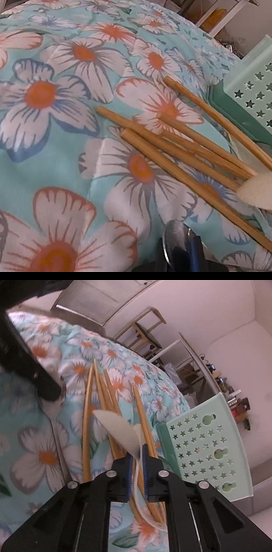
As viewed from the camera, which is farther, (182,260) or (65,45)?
(65,45)

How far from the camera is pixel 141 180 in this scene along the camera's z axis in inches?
4.90

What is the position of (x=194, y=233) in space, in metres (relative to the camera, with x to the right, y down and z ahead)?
(0.029, 0.050, 0.113)

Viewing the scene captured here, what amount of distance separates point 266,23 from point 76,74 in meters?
2.503

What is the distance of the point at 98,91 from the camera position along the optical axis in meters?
0.156

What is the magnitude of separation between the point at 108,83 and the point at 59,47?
0.045m

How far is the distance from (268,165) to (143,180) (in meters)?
0.161

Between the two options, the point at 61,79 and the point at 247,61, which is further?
the point at 247,61

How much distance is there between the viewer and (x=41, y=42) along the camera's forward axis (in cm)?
14.8

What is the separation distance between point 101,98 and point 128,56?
0.062 m

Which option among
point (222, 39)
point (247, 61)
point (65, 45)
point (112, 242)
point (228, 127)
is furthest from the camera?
point (222, 39)

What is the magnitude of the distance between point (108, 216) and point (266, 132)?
24.9cm

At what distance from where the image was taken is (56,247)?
0.272ft

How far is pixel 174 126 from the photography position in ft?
0.564

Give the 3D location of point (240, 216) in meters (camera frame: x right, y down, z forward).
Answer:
(0.072, 0.054, 0.148)

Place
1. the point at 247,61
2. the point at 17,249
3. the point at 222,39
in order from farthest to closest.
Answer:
the point at 222,39
the point at 247,61
the point at 17,249

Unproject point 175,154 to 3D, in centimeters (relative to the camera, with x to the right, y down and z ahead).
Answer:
(2.6, 1.2, 15.5)

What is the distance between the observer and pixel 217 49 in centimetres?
43.0

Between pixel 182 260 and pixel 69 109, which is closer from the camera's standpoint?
pixel 182 260

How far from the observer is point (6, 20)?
18.7 centimetres

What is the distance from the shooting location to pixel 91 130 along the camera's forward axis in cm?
12.8

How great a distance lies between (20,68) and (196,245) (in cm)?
13.5

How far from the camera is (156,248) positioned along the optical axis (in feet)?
0.341
